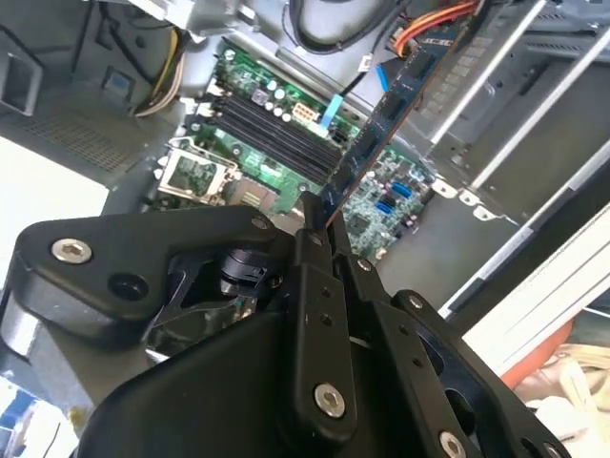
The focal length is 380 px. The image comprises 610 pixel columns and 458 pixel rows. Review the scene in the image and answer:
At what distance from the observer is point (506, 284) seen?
0.250 meters

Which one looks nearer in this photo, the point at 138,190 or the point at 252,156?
the point at 138,190

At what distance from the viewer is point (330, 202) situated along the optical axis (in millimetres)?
147

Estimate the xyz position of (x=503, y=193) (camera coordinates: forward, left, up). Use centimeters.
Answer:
(29.4, -15.7, 2.8)

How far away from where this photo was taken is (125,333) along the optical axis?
6.6 cm

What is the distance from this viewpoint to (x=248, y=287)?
0.109 m

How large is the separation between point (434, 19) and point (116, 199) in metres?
0.248

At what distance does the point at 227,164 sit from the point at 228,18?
0.131 metres

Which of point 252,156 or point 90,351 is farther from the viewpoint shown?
point 252,156

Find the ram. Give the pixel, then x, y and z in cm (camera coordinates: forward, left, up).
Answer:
(386, 114), at (13.8, -3.0, 4.2)

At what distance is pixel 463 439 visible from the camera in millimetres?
66

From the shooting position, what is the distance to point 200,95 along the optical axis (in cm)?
34.3

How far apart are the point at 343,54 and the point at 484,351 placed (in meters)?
0.449

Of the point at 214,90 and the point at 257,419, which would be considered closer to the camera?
the point at 257,419

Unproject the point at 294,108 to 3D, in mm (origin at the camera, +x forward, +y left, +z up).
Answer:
(338, 9, 108)

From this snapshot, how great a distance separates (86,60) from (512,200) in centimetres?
37.4

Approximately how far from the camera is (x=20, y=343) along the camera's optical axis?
2.80 inches

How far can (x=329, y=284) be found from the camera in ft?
0.312
